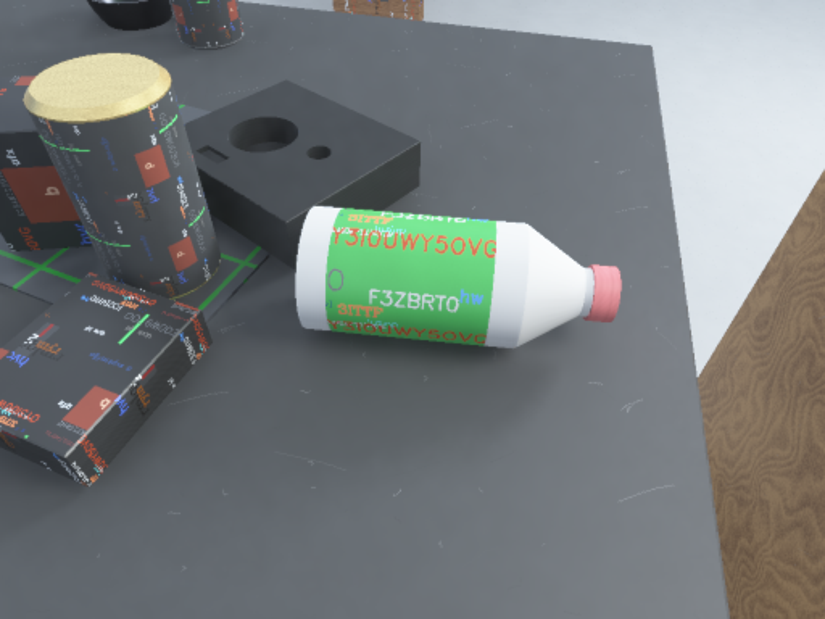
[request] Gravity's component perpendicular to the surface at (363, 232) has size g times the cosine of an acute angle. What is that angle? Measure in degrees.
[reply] ~10°
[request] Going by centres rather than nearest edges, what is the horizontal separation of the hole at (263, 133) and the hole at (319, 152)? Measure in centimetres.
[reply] ~5 cm
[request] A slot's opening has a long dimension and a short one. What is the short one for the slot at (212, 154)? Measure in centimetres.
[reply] ~1 cm
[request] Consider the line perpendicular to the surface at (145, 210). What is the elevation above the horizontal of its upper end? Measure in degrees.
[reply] ~0°
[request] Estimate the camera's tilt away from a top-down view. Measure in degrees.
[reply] ~44°
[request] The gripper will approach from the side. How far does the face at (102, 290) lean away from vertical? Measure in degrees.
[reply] ~90°
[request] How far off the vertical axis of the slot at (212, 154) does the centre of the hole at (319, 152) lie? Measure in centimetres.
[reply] ~7 cm
